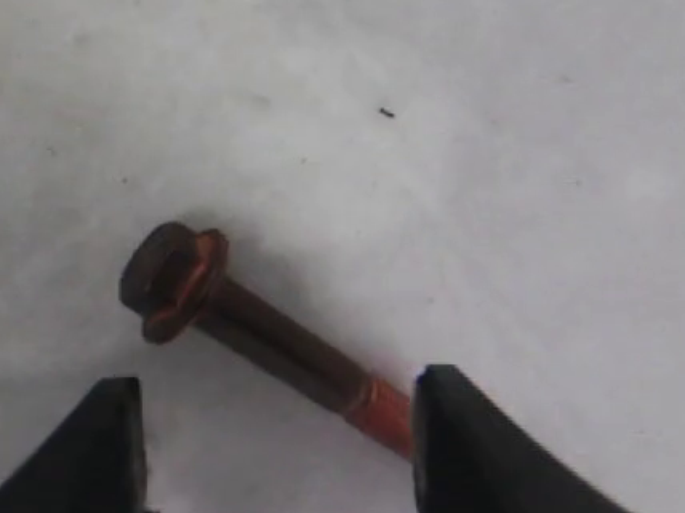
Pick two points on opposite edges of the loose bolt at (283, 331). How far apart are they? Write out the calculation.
Actual span: about 5.7 cm
Edges: (129, 261), (385, 378)
Span in pixels = sqrt((385 - 129)^2 + (378 - 261)^2) = 281 px
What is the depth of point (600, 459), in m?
0.175
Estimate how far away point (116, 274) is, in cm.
14.8
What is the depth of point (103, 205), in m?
0.144
